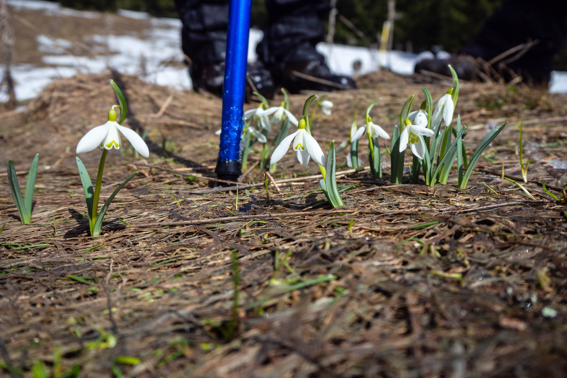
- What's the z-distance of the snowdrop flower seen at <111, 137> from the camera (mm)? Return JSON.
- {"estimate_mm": 303}
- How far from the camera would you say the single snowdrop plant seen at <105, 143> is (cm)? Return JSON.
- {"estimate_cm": 30.4}
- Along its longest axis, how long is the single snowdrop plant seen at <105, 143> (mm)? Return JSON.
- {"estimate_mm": 95}
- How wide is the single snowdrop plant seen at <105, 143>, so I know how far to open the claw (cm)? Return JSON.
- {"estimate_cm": 4.5}
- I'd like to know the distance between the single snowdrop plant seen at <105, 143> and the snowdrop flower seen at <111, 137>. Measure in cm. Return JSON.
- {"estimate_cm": 0.5}
